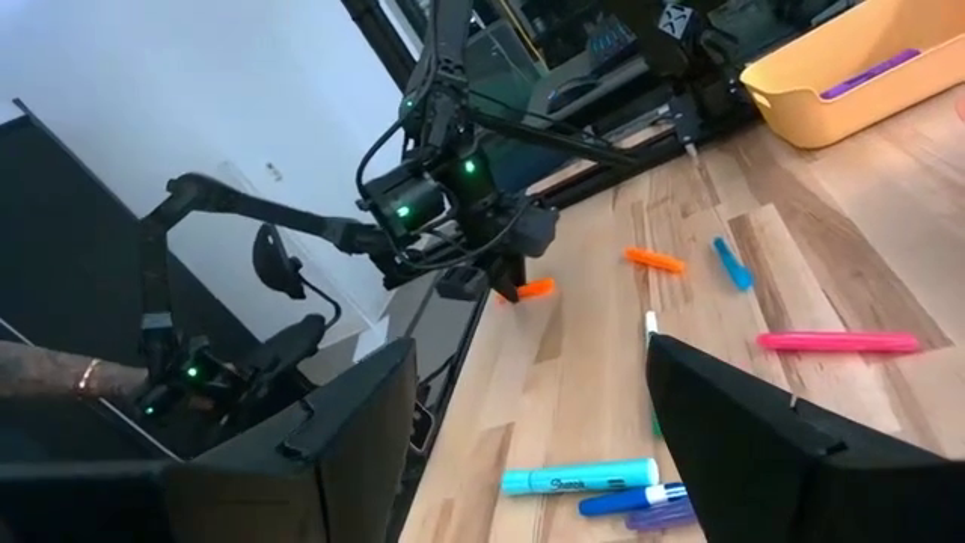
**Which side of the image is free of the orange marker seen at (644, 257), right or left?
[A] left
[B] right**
[A] left

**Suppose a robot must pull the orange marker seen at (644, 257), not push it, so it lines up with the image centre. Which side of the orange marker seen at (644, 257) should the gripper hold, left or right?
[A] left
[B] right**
[A] left

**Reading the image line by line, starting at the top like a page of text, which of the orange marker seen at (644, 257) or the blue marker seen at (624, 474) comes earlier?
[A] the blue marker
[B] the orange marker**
[B] the orange marker

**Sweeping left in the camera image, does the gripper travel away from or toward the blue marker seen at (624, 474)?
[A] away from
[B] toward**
[A] away from

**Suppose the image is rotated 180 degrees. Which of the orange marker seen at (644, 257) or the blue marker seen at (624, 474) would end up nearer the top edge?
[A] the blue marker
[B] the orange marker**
[A] the blue marker

